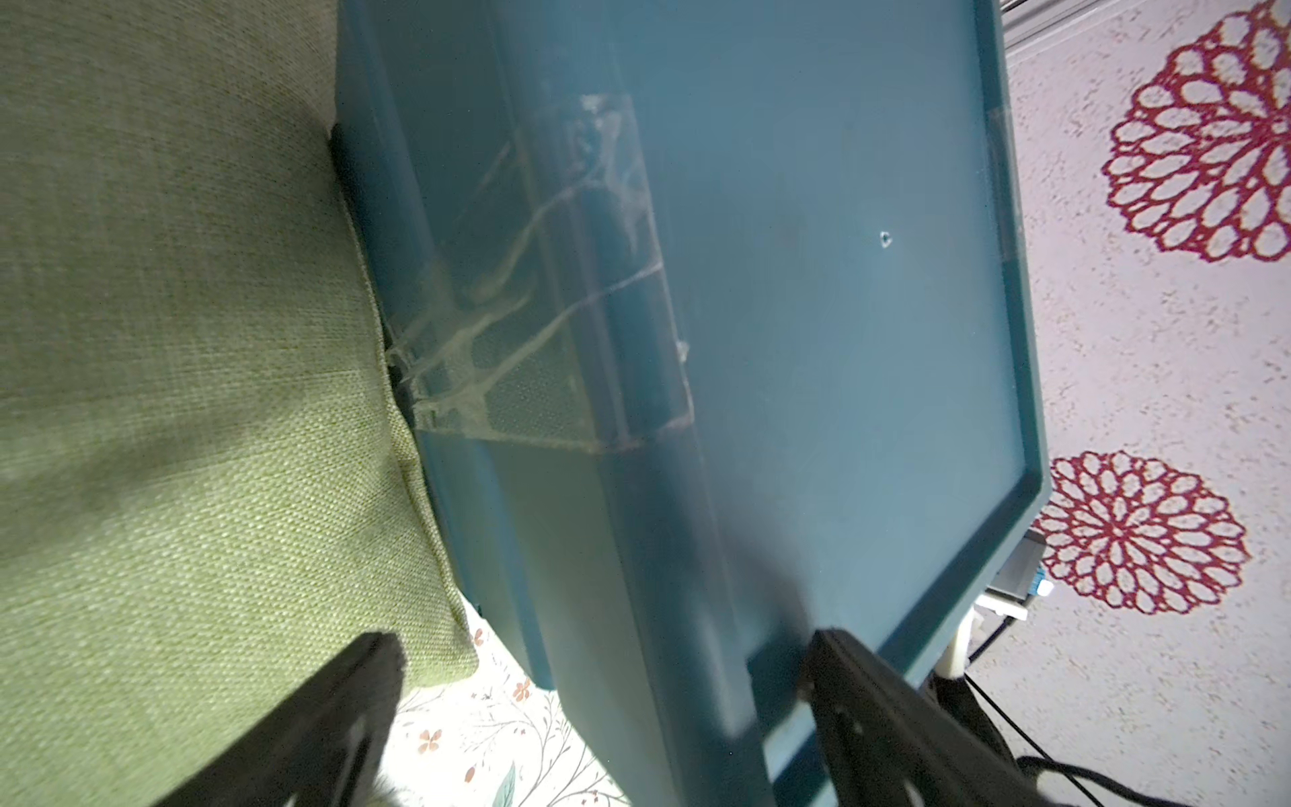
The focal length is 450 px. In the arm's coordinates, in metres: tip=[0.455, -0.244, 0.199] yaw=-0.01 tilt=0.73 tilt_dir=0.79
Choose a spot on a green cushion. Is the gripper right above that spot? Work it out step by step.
Green cushion: at (222, 533)
Where the gripper would land: (614, 655)
Error right in the picture ≈ -0.077 m
Error up in the picture ≈ 0.016 m
Picture right, in the arm's axes = (cos(yaw), sin(yaw)) = (cos(-0.01), sin(-0.01)) = (1.000, -0.010)
Picture up, in the arm's axes = (-sin(yaw), cos(yaw)) = (0.010, 1.000)
Move = error right × picture right + error up × picture up = -0.077 × (1.000, -0.010) + 0.016 × (0.010, 1.000) = (-0.077, 0.017) m
Target = tip + move = (0.455, -0.244) + (-0.077, 0.017) = (0.378, -0.227) m
Length of the move = √((-0.077)² + 0.017²) = 0.079 m
Lined up (within 0.02 m)? 0.079 ≥ 0.02, so no
